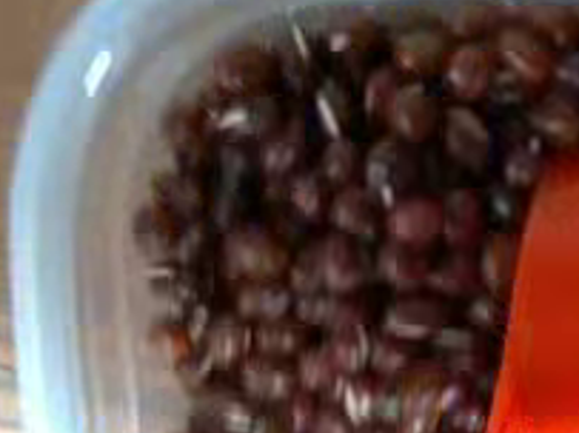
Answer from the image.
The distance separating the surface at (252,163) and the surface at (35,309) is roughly 7.2 cm.
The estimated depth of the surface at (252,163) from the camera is 16.3 cm.
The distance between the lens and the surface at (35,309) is 21.0 cm.
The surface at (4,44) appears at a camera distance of 21.1 cm.
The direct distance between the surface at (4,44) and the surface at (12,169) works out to 2.7 cm.
